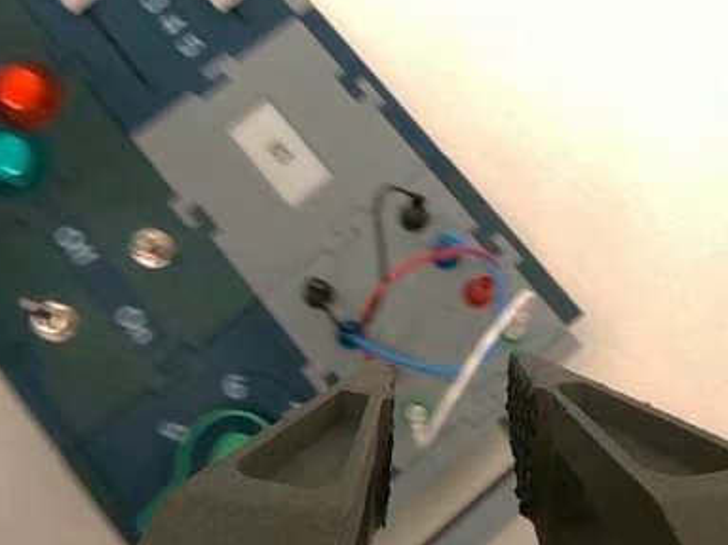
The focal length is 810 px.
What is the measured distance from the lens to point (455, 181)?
0.380 meters

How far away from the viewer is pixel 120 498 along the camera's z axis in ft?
1.182

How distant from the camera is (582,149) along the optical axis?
1.549 feet

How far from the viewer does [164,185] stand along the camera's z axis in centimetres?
38.5

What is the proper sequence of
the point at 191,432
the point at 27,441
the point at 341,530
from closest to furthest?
the point at 341,530 < the point at 191,432 < the point at 27,441

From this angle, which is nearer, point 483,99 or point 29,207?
point 29,207

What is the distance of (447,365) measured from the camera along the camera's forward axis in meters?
0.367

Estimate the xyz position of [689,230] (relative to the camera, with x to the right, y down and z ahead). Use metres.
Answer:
(0.190, -0.025, 0.462)

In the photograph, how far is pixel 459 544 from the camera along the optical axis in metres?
0.354

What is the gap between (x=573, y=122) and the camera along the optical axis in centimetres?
47.5

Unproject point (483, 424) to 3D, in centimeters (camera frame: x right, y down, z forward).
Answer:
(5.4, 6.7, 36.1)

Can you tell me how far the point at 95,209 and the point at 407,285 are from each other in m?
0.150

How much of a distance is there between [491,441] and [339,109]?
0.586 feet

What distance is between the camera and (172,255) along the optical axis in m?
0.379

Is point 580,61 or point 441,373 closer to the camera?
point 441,373

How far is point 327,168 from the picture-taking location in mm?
385

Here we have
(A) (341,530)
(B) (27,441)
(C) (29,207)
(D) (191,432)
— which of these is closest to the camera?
(A) (341,530)

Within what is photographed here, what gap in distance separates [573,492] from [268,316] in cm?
27.7

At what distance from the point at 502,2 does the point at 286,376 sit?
0.899ft

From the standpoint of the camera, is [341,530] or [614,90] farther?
[614,90]

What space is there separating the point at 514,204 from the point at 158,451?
0.237 meters

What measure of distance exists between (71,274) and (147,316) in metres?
0.041

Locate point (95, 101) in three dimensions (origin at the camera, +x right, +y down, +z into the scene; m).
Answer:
(-0.128, -0.083, 0.393)
